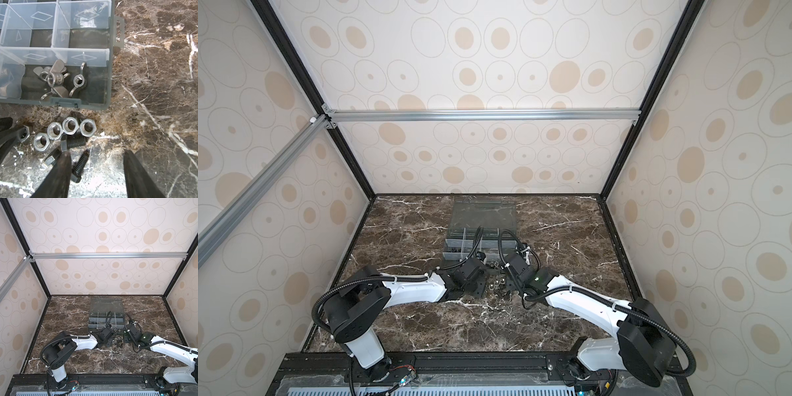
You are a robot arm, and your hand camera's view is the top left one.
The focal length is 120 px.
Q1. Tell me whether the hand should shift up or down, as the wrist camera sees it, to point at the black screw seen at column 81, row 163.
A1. down

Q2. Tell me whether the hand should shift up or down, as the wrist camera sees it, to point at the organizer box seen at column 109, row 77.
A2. up

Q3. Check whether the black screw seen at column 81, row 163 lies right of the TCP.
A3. no

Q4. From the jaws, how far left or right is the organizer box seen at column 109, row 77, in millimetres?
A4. right 15

